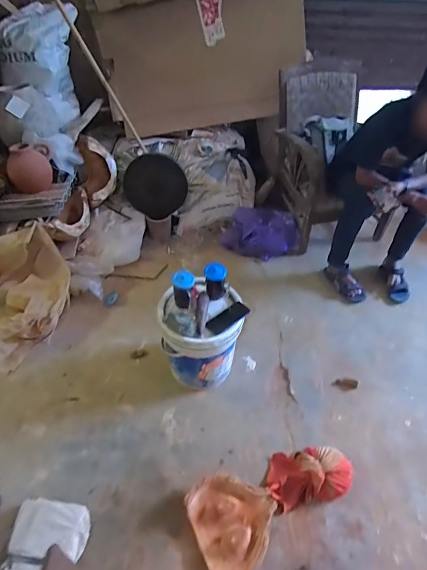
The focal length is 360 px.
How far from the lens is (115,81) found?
1.956 m

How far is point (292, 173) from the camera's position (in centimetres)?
187.8

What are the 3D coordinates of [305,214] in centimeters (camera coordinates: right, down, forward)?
(47.0, -36.2, 183.2)

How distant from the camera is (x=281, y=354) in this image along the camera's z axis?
5.056 feet

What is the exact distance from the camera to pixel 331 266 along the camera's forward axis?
177.8cm

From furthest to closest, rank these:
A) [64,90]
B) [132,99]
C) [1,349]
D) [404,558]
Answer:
[132,99]
[64,90]
[1,349]
[404,558]

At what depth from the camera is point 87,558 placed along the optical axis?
41.39 inches

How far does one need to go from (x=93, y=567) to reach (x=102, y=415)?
467 millimetres

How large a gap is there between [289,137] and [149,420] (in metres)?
1.444

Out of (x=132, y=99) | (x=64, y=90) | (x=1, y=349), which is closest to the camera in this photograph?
(x=1, y=349)

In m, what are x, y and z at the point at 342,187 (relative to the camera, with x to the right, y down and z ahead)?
(0.604, -0.455, 1.667)

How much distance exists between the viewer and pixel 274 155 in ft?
7.020

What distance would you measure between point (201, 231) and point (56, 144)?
83.3cm

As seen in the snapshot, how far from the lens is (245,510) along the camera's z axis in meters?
1.122

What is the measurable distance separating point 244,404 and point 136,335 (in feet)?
1.826

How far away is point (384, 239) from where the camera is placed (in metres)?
2.000

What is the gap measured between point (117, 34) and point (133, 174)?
0.727m

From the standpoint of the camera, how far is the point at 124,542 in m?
1.094

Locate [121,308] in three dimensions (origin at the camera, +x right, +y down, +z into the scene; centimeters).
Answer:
(-42.8, 10.7, 165.8)

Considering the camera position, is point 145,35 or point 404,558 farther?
point 145,35

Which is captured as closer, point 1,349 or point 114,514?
point 114,514

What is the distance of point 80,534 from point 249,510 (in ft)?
1.701
